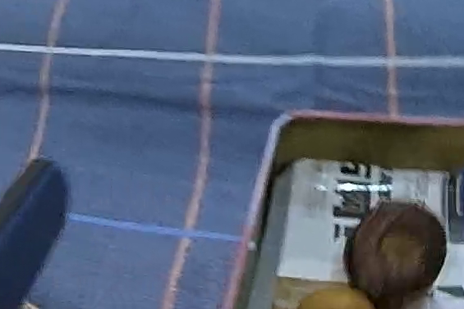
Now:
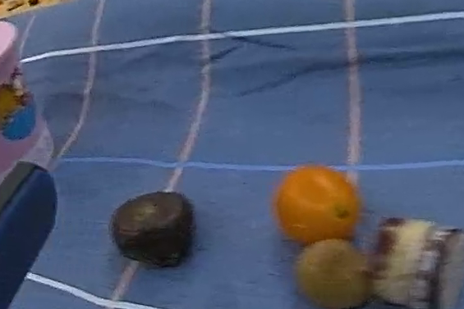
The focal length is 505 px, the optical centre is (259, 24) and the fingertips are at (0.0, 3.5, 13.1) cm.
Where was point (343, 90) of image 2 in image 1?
[33, 119]
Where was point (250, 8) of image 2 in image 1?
out of view
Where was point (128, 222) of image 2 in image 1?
out of view
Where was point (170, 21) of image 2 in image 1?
out of view
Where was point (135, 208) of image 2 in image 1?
out of view
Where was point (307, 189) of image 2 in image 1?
out of view
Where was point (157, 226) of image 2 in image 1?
out of view
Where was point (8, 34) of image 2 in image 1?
out of view
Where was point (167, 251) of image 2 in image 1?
out of view
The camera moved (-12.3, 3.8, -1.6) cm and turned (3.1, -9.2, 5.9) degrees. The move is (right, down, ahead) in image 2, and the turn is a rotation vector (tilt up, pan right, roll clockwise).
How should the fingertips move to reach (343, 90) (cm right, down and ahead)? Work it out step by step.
In image 1: (33, 119)
Lens distortion: too large to triangulate
Depth ≈ 28.0 cm
Right of the camera = (x - centre x) · depth / focal length = (343 - 259) · 28.0 / 505 = 4.7 cm
Down from the camera = (y - centre y) · depth / focal length = (90 - 24) · 28.0 / 505 = 3.7 cm
From the fingertips = (right, down, depth) - fingertips = (4.7, 3.7, 28.0) - (0.0, 3.5, 13.1) = (4.7, 0.2, 14.9) cm
If I closed now, would that point be between the fingertips? no
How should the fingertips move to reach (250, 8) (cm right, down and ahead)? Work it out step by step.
In image 1: out of view, so can't triangulate
Depth ≈ 31.8 cm
Right of the camera = (x - centre x) · depth / focal length = (250 - 259) · 31.8 / 505 = -0.6 cm
Down from the camera = (y - centre y) · depth / focal length = (8 - 24) · 31.8 / 505 = -1.0 cm
From the fingertips = (right, down, depth) - fingertips = (-0.6, -1.0, 31.8) - (0.0, 3.5, 13.1) = (-0.6, -4.5, 18.7) cm
If I closed now, would that point be between the fingertips? no
